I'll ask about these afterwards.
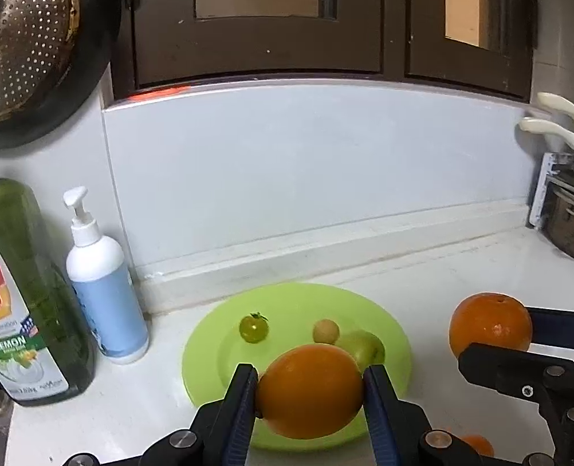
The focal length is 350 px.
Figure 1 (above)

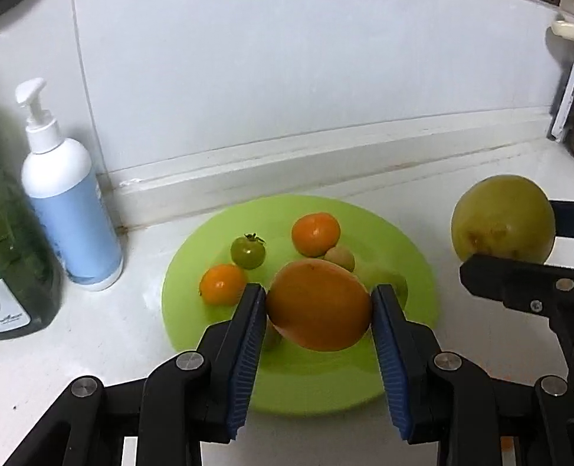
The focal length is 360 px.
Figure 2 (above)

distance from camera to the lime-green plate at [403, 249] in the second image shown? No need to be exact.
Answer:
About 0.32 m.
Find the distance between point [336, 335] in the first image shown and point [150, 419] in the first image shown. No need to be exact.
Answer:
It's about 0.20 m.
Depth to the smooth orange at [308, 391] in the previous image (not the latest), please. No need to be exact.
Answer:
Roughly 0.10 m.
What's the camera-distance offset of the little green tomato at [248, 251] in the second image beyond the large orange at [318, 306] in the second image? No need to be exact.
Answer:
About 0.19 m further away.
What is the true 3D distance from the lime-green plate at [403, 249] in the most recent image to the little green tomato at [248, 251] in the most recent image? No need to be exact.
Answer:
0.14 m
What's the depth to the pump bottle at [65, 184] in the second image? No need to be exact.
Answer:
About 0.22 m.
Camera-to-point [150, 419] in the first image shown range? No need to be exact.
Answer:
Depth: 0.27 m.
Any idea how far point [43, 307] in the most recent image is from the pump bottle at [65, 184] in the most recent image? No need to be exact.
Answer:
Around 0.12 m.
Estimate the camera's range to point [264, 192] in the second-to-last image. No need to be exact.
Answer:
Somewhere near 0.42 m.
